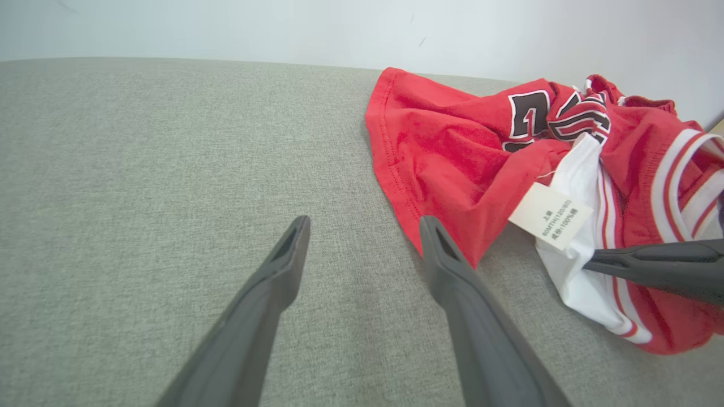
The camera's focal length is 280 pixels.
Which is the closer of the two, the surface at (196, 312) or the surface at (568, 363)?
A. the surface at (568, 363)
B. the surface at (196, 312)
B
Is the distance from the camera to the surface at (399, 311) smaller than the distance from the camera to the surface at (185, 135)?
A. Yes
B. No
A
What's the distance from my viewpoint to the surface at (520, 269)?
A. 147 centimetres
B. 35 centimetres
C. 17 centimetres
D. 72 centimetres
C
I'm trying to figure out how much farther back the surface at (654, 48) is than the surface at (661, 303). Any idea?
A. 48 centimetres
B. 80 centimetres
A
